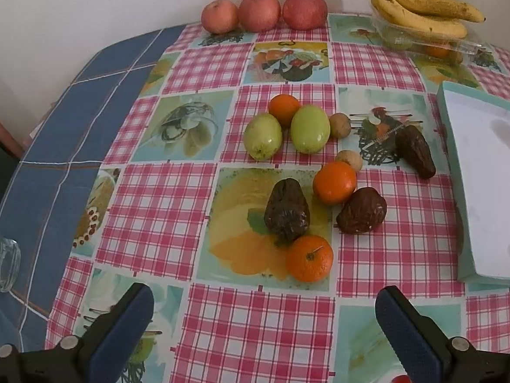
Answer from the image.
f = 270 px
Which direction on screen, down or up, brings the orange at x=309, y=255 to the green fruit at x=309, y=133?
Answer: up
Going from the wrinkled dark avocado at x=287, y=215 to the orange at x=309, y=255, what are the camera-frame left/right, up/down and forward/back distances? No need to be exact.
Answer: 15 millimeters right, 29 millimeters down, 16 millimeters back
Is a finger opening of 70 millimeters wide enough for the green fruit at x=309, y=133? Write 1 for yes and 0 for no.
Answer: 1
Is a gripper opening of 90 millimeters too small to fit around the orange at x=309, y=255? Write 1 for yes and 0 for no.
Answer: 0
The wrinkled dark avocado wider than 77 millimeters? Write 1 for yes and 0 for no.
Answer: 0
